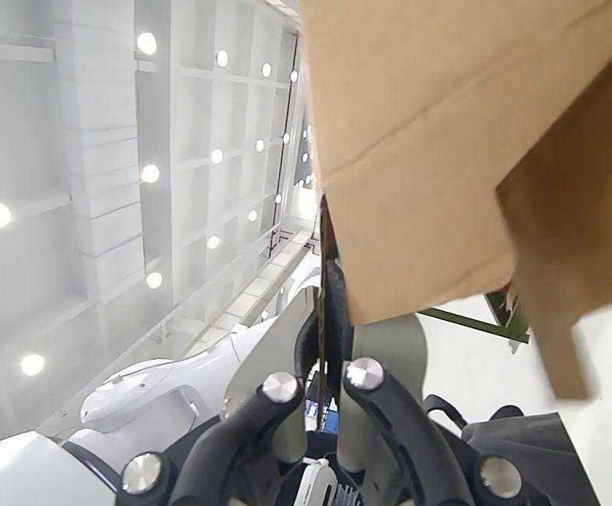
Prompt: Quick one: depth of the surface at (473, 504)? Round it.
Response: 0.06 metres.

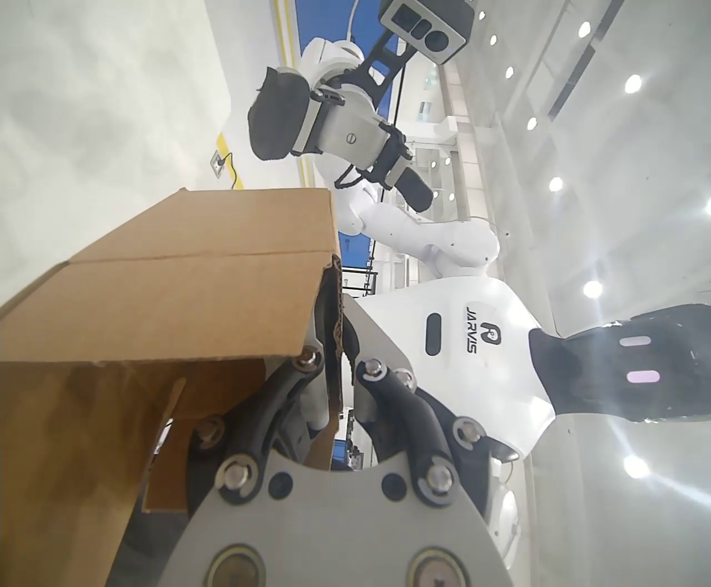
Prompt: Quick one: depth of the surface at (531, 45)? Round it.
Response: 4.11 metres.

